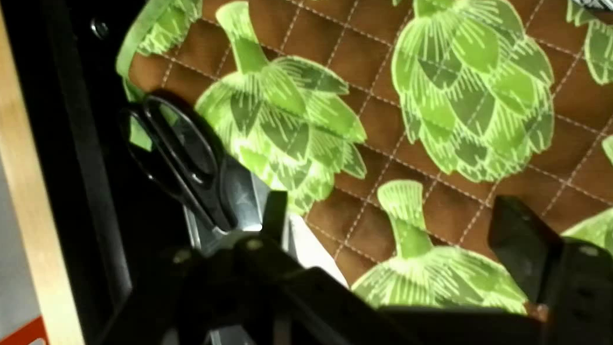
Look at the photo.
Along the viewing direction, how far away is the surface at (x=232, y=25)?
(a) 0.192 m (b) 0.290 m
(a)
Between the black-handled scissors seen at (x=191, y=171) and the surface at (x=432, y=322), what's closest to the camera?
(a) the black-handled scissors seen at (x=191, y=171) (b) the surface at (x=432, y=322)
(b)
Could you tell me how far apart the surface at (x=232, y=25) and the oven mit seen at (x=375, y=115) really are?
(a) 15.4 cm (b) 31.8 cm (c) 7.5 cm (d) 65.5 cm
(c)
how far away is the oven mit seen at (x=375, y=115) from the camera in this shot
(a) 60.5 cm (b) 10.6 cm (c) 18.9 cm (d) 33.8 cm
(c)
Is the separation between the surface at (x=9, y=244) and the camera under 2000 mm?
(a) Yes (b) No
(a)
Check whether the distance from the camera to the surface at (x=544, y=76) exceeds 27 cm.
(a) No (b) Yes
(a)
